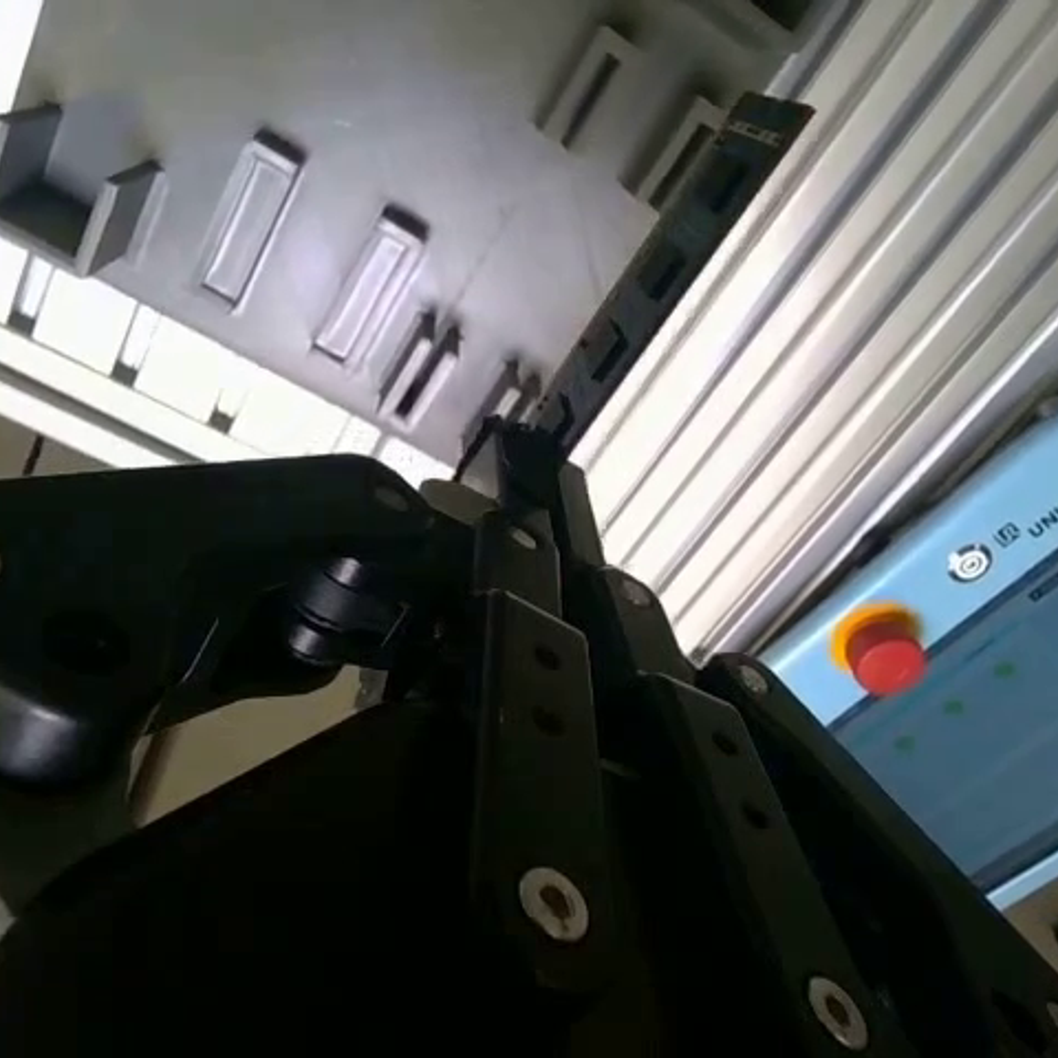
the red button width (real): 2.8 cm
